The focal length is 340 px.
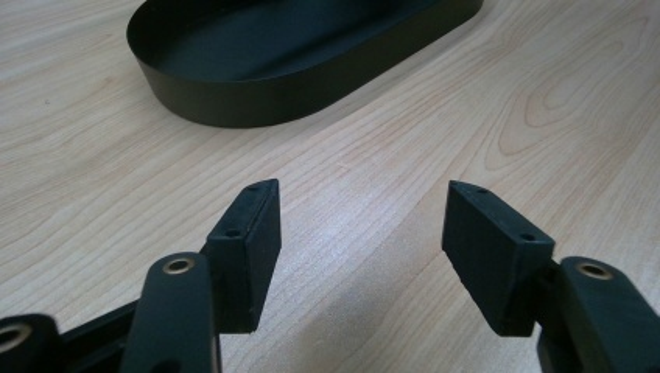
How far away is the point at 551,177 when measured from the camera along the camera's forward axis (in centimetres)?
16.4

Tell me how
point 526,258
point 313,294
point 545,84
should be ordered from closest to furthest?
point 526,258, point 313,294, point 545,84

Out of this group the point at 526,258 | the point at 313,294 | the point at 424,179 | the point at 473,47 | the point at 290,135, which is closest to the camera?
the point at 526,258

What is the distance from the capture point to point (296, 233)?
0.493 ft

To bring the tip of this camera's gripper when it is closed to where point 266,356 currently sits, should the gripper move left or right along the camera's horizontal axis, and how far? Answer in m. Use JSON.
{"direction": "left", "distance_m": 0.032}

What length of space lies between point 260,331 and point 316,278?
2.9 cm

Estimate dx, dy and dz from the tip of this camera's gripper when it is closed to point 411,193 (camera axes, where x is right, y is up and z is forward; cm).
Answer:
(2.9, 0.4, 4.8)

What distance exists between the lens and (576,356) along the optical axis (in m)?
0.058

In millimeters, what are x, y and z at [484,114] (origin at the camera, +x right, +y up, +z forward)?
(89, 42, 194)

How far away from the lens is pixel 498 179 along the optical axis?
0.541ft

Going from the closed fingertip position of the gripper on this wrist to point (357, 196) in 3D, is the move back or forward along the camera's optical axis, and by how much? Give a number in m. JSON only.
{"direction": "forward", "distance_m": 0.048}

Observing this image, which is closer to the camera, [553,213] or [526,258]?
[526,258]

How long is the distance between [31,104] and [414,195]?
0.244 metres

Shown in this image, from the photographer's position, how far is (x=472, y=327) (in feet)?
0.406

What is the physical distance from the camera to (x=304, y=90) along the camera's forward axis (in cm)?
18.5

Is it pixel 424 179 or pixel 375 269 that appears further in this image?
pixel 424 179

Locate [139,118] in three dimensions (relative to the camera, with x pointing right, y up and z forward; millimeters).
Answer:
(-115, 41, 202)

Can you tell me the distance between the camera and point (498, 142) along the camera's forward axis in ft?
0.590

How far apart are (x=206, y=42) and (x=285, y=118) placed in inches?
4.31

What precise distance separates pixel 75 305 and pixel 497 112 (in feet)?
0.742

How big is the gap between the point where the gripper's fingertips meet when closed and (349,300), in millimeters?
41

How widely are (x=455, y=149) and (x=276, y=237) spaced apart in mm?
119

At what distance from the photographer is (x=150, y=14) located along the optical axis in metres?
0.224

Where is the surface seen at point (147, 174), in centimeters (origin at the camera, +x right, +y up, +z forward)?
(-9.5, 0.6, 17.5)

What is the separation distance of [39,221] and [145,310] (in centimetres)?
14.9

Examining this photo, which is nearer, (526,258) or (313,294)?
(526,258)

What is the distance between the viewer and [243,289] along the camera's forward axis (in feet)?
0.238
